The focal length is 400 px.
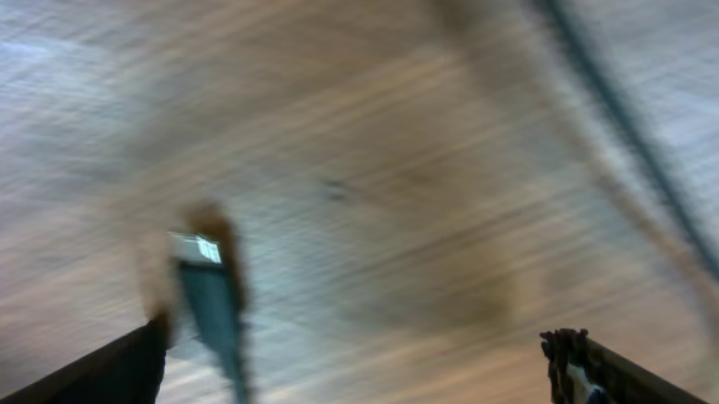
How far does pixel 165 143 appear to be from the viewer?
75mm

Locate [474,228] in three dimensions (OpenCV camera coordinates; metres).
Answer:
(0.026, 0.006, 0.092)

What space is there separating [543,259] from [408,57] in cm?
6.1

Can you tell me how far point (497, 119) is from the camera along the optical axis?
0.080 m

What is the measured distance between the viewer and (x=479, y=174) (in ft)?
0.279

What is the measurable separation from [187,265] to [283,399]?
53mm

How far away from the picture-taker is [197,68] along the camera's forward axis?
0.069m

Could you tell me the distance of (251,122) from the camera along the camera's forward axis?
7.5 centimetres

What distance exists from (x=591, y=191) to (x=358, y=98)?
58 mm

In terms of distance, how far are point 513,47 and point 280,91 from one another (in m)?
0.043

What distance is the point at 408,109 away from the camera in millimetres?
76

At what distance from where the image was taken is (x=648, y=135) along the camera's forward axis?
0.085 metres

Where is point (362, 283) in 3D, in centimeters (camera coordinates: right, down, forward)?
(0.1, 1.9, 9.7)

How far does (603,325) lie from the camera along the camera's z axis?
11.4cm

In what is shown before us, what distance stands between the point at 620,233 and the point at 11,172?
0.133 m

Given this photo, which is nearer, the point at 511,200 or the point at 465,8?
the point at 465,8

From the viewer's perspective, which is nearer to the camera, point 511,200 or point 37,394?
point 37,394

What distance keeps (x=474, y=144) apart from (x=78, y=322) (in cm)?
9.9

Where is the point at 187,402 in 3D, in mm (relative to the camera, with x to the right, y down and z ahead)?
(-48, 56, 112)

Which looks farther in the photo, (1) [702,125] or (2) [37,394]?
(1) [702,125]

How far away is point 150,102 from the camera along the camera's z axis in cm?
7.1
